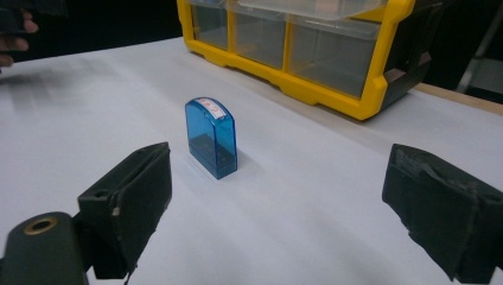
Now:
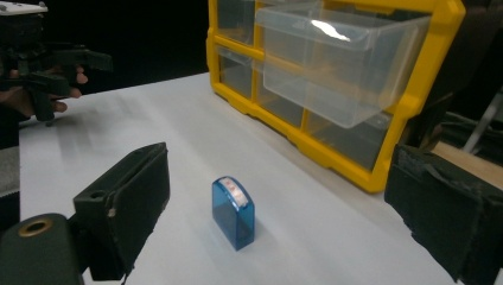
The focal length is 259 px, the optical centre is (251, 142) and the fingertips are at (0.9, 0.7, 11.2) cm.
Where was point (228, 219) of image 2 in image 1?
[206, 149]
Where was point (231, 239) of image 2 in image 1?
[212, 169]
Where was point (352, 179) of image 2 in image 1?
[342, 110]
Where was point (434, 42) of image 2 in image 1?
out of view
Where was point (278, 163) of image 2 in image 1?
[260, 104]
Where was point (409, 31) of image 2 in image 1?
out of view
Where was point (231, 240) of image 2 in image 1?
[212, 170]
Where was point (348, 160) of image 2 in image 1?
[335, 92]
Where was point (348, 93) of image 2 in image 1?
out of view
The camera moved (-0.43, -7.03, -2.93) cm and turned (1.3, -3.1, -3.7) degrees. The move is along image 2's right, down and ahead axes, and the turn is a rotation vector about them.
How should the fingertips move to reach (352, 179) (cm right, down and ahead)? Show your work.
In image 1: (342, 110)
Lens distortion: small
Corrected for the turn = (342, 110) rotated by (-1.3, 3.1, 3.7) degrees = (360, 122)
Shift in y = 122 − 179 = -57 px
Pixels from centre = 122 − 142 = -20 px
Depth = (focal length × move down − pixels from centre × move ahead) ÷ shift = (259 × (-7.03) − (-20) × (-2.93)) ÷ (-57) = (-1820.77 − 58.6) ÷ (-57) = -1879.37 ÷ (-57) = 33.0 cm
Right of the camera ≈ 13.1 cm
Down from the camera ≈ 4.8 cm
From the fingertips = (right, down, depth) − fingertips = (13.1, 4.8, 33.0) − (0.9, 0.7, 11.2) = (12.2, 4.1, 21.8) cm
Between the fingers? no
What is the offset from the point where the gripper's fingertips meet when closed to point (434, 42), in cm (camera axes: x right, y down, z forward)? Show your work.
In image 1: out of view, so can't triangulate
Depth by eye ≈ 21.7 cm
Right of the camera ≈ 15.6 cm
Down from the camera ≈ -8.5 cm
From the fingertips = (right, down, depth) − fingertips = (15.6, -8.5, 21.7) − (0.9, 0.7, 11.2) = (14.7, -9.2, 10.5) cm
Between the fingers? no
